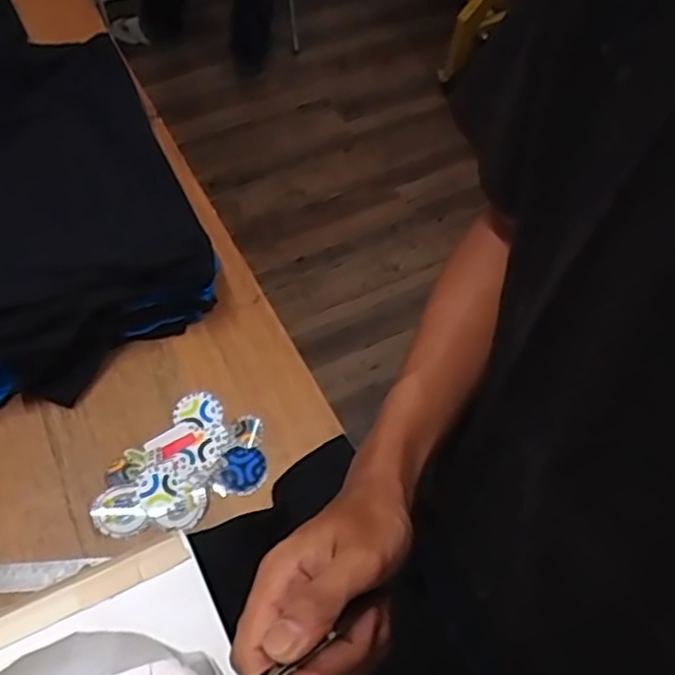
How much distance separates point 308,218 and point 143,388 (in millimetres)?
1248

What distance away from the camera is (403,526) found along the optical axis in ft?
1.186

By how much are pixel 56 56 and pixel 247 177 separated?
108.5 cm

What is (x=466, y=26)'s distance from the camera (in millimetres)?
2263

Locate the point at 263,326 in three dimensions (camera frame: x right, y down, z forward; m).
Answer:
(-0.094, -0.014, 0.864)

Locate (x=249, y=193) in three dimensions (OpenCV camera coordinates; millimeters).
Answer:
(-260, -423, 1998)

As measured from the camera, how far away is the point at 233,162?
2.077m

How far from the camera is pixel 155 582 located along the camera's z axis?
53.8cm

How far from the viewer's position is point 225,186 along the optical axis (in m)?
2.015

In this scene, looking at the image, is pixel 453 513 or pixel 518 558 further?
pixel 453 513

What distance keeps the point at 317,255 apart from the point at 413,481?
1550 millimetres

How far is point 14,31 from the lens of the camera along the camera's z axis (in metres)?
1.142

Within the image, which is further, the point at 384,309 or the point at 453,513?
the point at 384,309

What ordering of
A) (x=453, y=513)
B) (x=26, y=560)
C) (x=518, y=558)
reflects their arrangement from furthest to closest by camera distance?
(x=26, y=560) → (x=453, y=513) → (x=518, y=558)

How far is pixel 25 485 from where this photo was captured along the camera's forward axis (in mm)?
730

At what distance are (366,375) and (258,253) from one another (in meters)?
0.468

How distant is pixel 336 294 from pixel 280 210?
32.2 cm

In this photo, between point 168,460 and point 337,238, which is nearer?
point 168,460

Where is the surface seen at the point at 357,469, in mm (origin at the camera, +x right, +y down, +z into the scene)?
(12, 78, 402)

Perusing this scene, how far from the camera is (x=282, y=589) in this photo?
33.4 centimetres

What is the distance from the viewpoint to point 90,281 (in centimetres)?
74.1

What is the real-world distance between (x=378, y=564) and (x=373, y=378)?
138.6 cm

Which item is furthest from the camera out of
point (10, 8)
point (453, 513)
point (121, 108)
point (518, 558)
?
point (10, 8)
